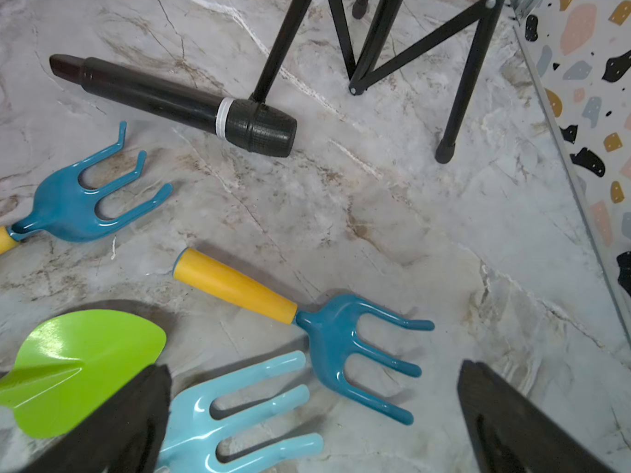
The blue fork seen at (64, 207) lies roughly 26.8 centimeters from the fingertips.
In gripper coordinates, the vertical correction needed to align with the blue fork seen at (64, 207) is 3.0 centimeters down.
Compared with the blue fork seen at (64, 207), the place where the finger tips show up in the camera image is lower.
